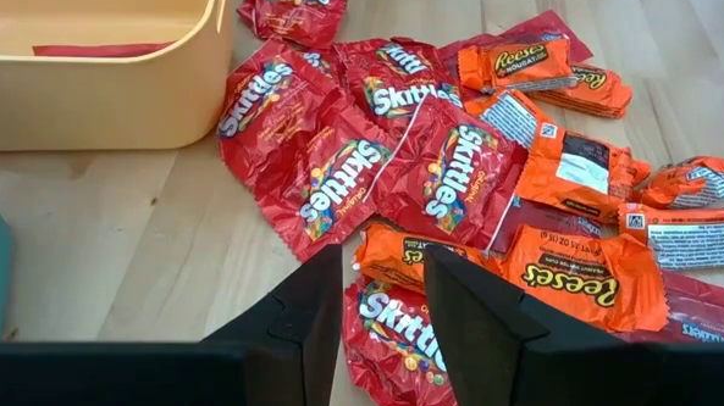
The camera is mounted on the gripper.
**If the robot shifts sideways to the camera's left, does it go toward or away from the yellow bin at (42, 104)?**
Toward

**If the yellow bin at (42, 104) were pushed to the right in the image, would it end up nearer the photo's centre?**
Yes

